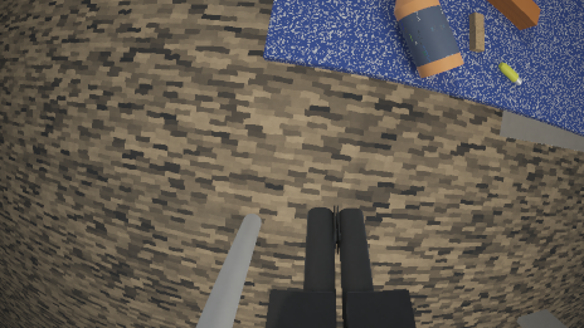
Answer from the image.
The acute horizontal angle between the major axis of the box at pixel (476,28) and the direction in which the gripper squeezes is 88 deg.
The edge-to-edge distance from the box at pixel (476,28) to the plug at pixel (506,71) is 1.7in.
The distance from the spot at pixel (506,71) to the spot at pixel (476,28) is 3.3in.
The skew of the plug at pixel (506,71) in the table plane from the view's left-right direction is 28 deg.
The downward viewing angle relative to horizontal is 79 deg.
